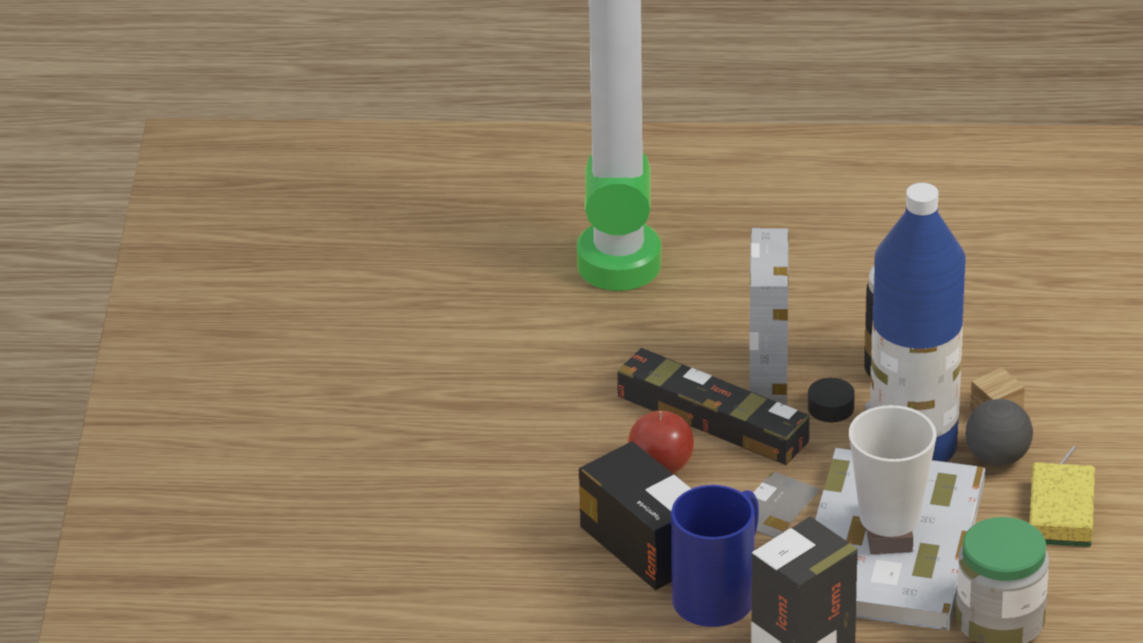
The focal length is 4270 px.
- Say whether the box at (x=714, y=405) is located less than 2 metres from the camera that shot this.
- no
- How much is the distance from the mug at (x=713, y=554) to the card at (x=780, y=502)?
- They're about 0.21 metres apart.
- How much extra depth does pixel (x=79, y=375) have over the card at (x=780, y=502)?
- The gap is 1.37 metres.
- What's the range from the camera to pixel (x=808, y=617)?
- 3.95 metres.
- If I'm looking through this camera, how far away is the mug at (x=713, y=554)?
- 4.00 metres, roughly.
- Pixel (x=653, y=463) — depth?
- Pixel (x=653, y=463) sits about 4.13 metres away.
